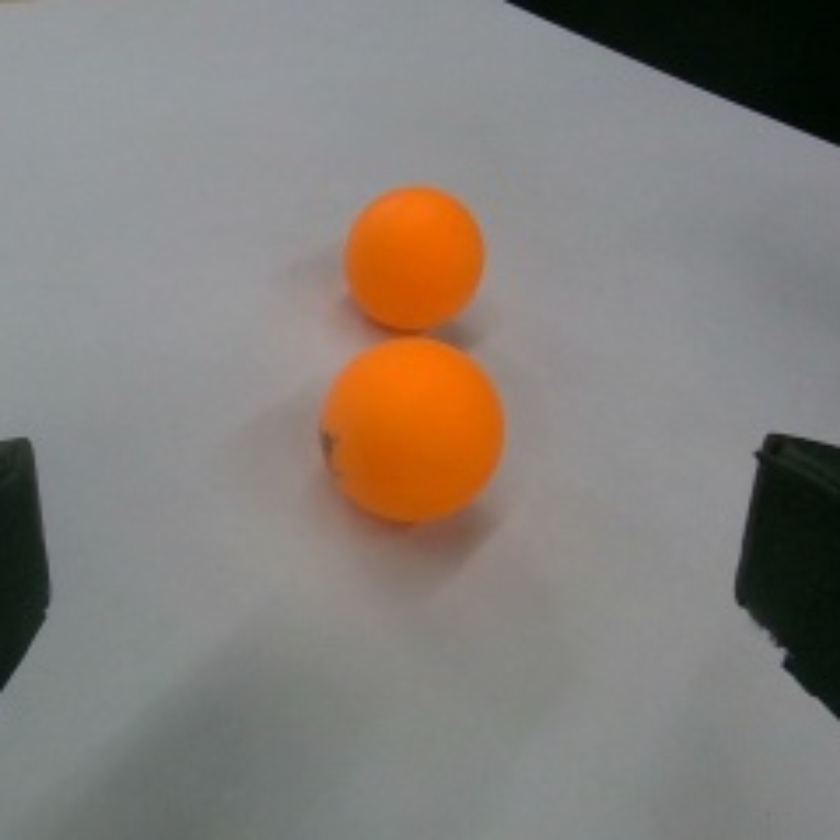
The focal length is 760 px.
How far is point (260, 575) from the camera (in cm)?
15.9
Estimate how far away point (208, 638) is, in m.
0.147
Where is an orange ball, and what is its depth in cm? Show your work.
Location: (411, 418)
Opposite edges: (413, 337), (413, 519)
Apparent size = 519 − 337 = 182 px
Real size ≈ 3.8 cm
Distance from the camera = focal length × real size / apparent size = 760 × 3.8 / 182 = 15.9 cm
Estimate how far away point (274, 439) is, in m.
0.187
